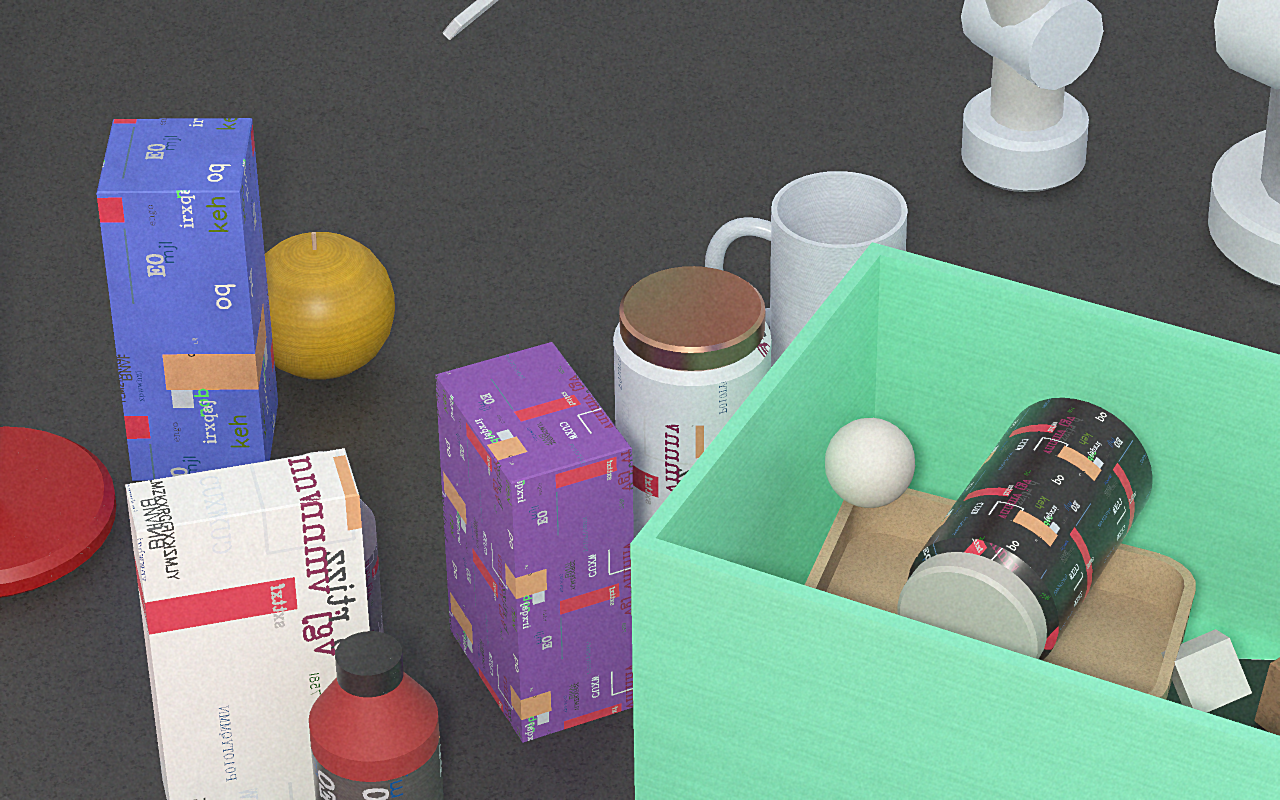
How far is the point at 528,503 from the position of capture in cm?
166.3

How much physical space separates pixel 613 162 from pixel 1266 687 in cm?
60.1

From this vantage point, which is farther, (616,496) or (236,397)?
(236,397)

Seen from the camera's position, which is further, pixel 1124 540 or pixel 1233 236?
pixel 1233 236

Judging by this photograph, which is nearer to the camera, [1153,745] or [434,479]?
[1153,745]

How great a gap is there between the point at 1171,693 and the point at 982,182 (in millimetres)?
465

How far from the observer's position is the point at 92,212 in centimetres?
211.6

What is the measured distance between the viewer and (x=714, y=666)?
5.319ft

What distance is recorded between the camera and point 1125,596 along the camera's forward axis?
1.727m

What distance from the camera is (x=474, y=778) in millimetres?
1730

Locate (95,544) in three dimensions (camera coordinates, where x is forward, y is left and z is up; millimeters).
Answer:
(1859, 280, -74)

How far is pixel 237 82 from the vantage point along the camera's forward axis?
222.7 cm

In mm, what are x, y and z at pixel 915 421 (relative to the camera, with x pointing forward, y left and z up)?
(1826, -139, -11)

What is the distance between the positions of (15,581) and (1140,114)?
761 millimetres

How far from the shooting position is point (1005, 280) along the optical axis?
1758 mm

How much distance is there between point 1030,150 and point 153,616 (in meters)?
0.694

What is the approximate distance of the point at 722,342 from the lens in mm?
1769
